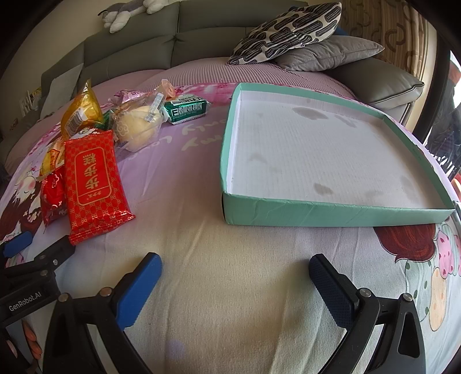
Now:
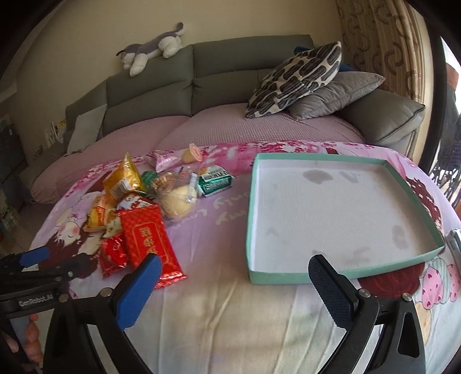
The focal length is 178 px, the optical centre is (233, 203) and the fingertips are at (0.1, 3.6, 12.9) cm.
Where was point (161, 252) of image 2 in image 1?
[104, 183]
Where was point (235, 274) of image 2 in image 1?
[203, 211]
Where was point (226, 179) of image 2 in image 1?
[199, 104]
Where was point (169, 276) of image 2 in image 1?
[110, 216]
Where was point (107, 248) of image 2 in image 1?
[45, 187]
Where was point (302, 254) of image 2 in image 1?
[299, 185]
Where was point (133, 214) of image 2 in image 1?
[79, 141]
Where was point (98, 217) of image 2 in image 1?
[51, 160]
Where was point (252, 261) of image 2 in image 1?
[230, 188]
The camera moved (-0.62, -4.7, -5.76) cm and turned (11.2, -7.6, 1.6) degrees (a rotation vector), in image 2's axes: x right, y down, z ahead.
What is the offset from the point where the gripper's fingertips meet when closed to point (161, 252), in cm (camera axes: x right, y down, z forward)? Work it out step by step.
Same point in image 1: (104, 183)
Lens distortion: too large to triangulate
Estimated depth ~ 18.9 cm
Right of the camera ~ -8.4 cm
Down from the camera ~ 5.8 cm
Offset = (right, down, depth) - fingertips = (-8.4, 5.8, 18.9) - (0.1, 3.6, 12.9) = (-8.5, 2.2, 6.0) cm
Is that point where the fingertips would close? no
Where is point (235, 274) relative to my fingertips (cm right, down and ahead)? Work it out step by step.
Same point in image 1: (203, 211)
Lens distortion: too large to triangulate
Estimated depth ~ 18.3 cm
Right of the camera ~ 0.2 cm
Down from the camera ~ 7.8 cm
Offset = (right, down, depth) - fingertips = (0.2, 7.8, 18.3) - (0.1, 3.6, 12.9) = (0.1, 4.2, 5.4) cm
Is that point where the fingertips would close? no
